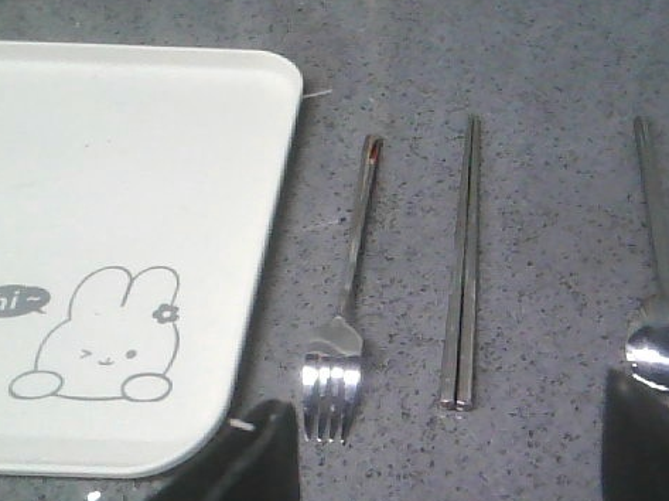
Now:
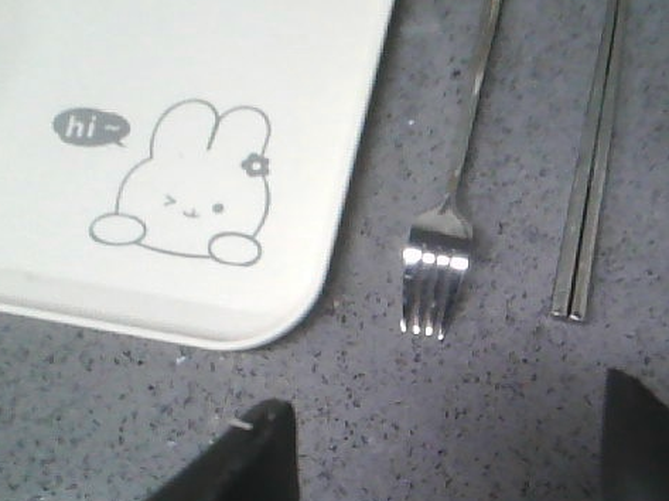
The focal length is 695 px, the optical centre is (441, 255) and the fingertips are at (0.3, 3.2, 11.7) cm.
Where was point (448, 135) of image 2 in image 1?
[338, 268]
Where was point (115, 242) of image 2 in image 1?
[33, 396]
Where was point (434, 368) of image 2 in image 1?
[339, 469]
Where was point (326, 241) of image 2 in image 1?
[230, 369]
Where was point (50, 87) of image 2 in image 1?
out of view
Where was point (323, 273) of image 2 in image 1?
[228, 397]
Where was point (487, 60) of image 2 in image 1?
[367, 205]
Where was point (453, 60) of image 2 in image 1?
[339, 210]
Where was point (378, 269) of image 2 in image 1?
[281, 388]
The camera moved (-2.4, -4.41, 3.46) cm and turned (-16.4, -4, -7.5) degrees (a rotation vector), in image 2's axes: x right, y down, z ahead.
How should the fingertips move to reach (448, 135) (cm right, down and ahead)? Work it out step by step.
Same point in image 1: (338, 268)
Lens distortion: small
Corrected for the turn = (338, 268) rotated by (16.4, 4, 7.5) degrees = (397, 55)
Parallax in y = 55 - 135 = -80 px
Pixels from centre = 55 - 255 = -200 px
Depth = (focal length · move down - pixels from centre · move ahead) / parallax = (695 · (-4.41) - (-200) · 3.46) / (-80) = (-3064.95 - (-692)) / (-80) = -2372.95 / (-80) = 29.7 cm
Right of the camera = (x - centre x) · depth / focal length = (448 - 441) · 29.7 / 695 = 0.3 cm
Down from the camera = (y - centre y) · depth / focal length = (135 - 255) · 29.7 / 695 = -5.1 cm
From the fingertips = (right, down, depth) - fingertips = (0.3, -5.1, 29.7) - (0.3, 3.2, 11.7) = (0.0, -8.3, 18.0) cm
Between the fingers? no
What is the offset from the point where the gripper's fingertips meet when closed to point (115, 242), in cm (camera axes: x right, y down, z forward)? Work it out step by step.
Same point in image 1: (33, 396)
Lens distortion: small
Corrected for the turn = (33, 396) rotated by (16.4, 4, 7.5) degrees = (97, 145)
Parallax in y = 145 - 242 = -97 px
Pixels from centre = 145 - 255 = -110 px
Depth = (focal length · move down - pixels from centre · move ahead) / parallax = (695 · (-4.41) - (-110) · 3.46) / (-97) = (-3064.95 - (-380.6)) / (-97) = -2684.35 / (-97) = 27.7 cm
Right of the camera = (x - centre x) · depth / focal length = (115 - 441) · 27.7 / 695 = -13.0 cm
Down from the camera = (y - centre y) · depth / focal length = (242 - 255) · 27.7 / 695 = -0.5 cm
From the fingertips = (right, down, depth) - fingertips = (-13.0, -0.5, 27.7) - (0.3, 3.2, 11.7) = (-13.3, -3.7, 16.0) cm
Between the fingers? no
